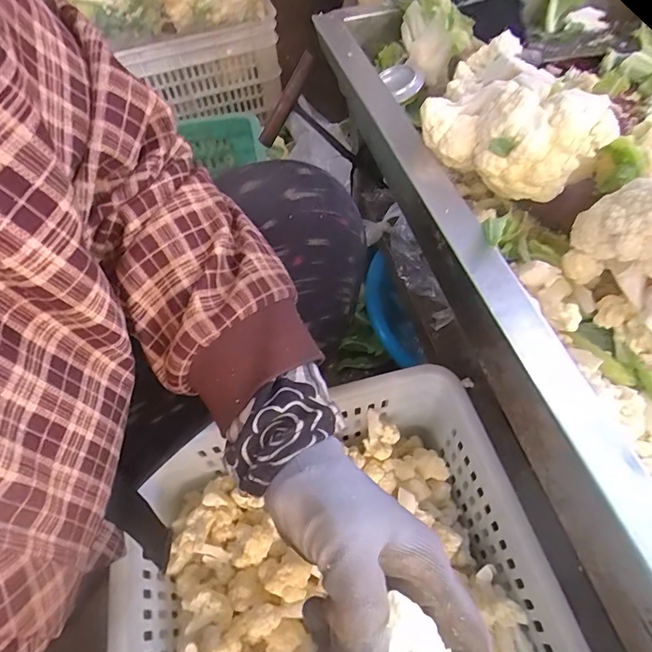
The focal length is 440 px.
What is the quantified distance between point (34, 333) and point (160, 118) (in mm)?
137

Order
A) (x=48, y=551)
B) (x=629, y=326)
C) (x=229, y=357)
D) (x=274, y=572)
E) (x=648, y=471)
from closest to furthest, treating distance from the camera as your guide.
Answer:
(x=48, y=551) < (x=229, y=357) < (x=648, y=471) < (x=629, y=326) < (x=274, y=572)

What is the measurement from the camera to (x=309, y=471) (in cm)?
20.9

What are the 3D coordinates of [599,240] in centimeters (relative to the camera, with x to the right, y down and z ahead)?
(18.4, -5.7, 29.8)

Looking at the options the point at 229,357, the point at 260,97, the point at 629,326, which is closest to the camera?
the point at 229,357

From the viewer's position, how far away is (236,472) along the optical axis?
0.237m

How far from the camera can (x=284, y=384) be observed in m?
0.236

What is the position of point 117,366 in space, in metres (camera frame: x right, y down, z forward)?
(-0.116, 0.022, 0.246)

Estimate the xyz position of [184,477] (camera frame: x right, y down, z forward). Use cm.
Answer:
(-16.3, 17.4, 50.8)

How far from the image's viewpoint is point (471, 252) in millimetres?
297

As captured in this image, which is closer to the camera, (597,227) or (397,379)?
(597,227)

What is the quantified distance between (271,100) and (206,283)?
3.398ft

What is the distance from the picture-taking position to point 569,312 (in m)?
0.311

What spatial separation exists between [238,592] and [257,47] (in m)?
1.045

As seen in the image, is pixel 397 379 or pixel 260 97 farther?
pixel 260 97

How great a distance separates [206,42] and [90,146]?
2.801 feet

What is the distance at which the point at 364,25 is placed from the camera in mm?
585

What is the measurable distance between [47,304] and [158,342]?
0.269 ft

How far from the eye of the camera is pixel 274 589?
43.5 centimetres

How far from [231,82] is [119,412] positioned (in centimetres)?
101.8

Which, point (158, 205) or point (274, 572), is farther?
point (274, 572)

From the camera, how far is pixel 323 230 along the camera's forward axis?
12.60 inches

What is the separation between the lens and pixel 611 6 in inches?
16.83
